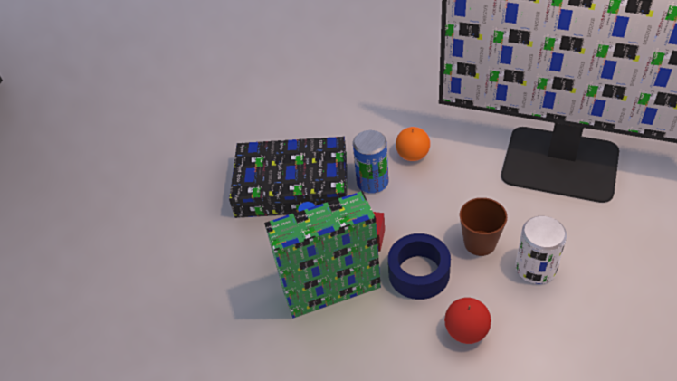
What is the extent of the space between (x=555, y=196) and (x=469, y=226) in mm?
198

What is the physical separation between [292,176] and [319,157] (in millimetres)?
70

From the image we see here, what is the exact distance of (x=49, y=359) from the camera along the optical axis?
46.60 inches

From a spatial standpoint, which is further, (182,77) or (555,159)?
(182,77)

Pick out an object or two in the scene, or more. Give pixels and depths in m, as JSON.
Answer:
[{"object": "cup", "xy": [481, 221], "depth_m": 1.263}, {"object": "can", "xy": [540, 249], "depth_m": 1.115}, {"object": "box", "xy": [287, 176], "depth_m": 1.344}]

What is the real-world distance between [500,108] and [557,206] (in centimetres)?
22.2

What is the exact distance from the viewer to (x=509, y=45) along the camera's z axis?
120.3 centimetres

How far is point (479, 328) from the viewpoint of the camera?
1.084 metres

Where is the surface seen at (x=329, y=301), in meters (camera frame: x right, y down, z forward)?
(-0.015, 0.197, 1.195)

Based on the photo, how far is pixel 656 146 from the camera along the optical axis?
4.548 ft

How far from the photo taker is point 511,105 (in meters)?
1.301

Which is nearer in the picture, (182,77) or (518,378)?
(518,378)

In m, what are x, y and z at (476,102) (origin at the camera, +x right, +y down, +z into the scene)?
(0.272, -0.173, 1.326)

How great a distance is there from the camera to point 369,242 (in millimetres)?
1108

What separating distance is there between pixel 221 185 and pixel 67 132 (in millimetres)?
428

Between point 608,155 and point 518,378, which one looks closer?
point 518,378

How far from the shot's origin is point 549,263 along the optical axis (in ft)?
3.751

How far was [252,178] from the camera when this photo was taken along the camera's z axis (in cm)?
134.7
